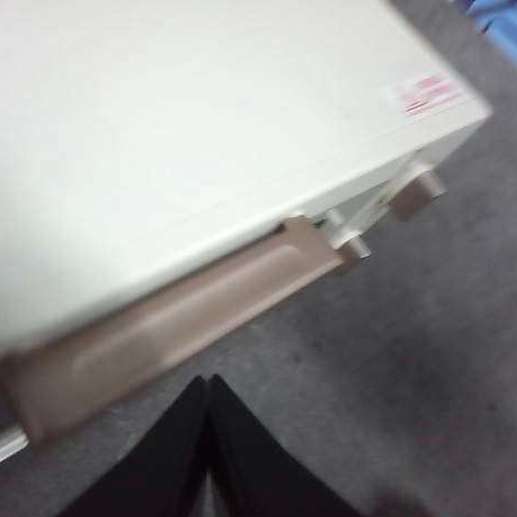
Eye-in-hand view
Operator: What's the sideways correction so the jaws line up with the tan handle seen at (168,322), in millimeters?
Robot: 15 millimeters to the left
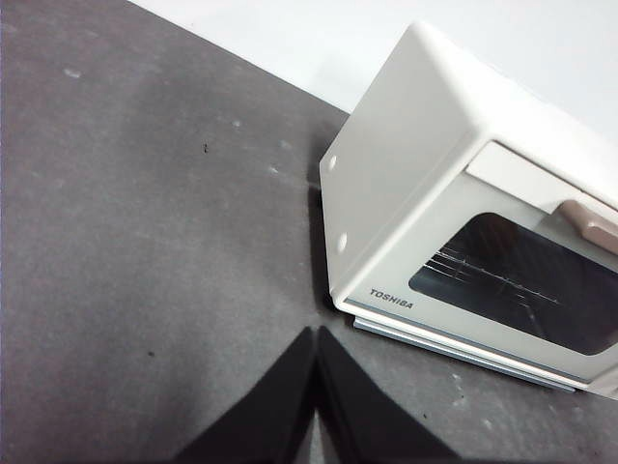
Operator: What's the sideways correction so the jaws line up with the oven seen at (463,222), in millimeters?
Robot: 98 millimeters to the right
